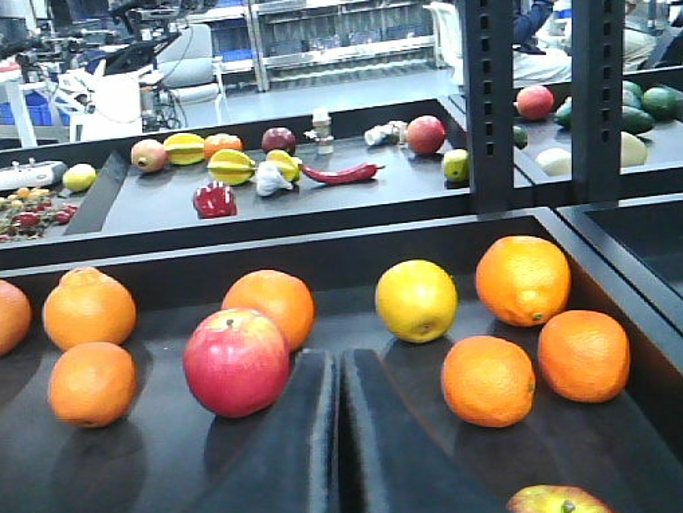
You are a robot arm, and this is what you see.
Tell me if the spot at (481, 344) is farther away than the spot at (416, 341). True or false?
Answer:
False.
How far off is the apple at (235, 361) from whoever took this picture? Tell me briefly.
Answer:
23.1 inches from the camera.
Based on this photo, what's the distance between the apple at (235, 361) and the spot at (481, 344)? Tell me briefly.
Answer:
8.3 inches
Distance from the spot at (416, 341) to the spot at (674, 223)? Answer in a sentence.
Answer:
It comes to 14.5 inches.
So how far away from us is the spot at (674, 223) in this picture? Tell me briefly.
Answer:
Depth: 32.2 inches.
whats closer to the camera the spot at (601, 400) or the spot at (74, 251)
Tell me briefly.
Answer:
Should be the spot at (601, 400).
